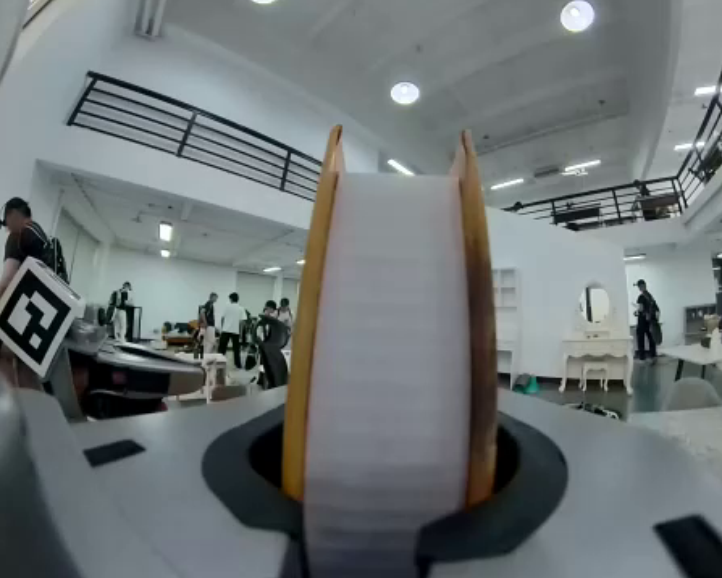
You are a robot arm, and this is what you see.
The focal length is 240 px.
> Need depth of the surface at (367, 128) from the camera. Report lengths in metres.
4.56 metres
> What depth does the camera see the surface at (482, 49) at, in metres?
3.04 metres
> Please estimate how far the surface at (524, 192) lies from the surface at (512, 267). Report lengths in metres.
5.96 metres
> Between the surface at (554, 213) and the surface at (524, 192), which is at greater depth?
the surface at (524, 192)
> How far off is the surface at (611, 315) from whoever took this picture, in metres?
2.53 metres
> Estimate the camera's range to the surface at (197, 117). Report lengths in metres.
2.55 metres
> Estimate depth: the surface at (512, 267). Report lengths in metres.
3.55 metres
